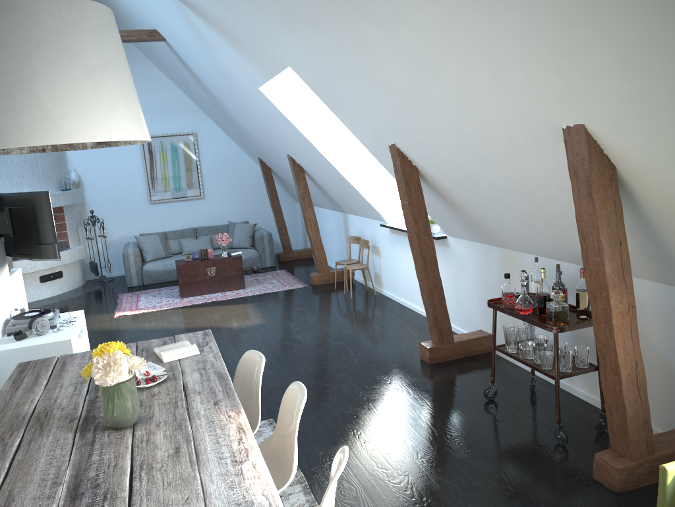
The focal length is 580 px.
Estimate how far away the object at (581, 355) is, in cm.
361.8
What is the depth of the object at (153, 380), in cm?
295.3
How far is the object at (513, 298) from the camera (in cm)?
390.4
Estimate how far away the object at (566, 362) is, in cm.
357.8
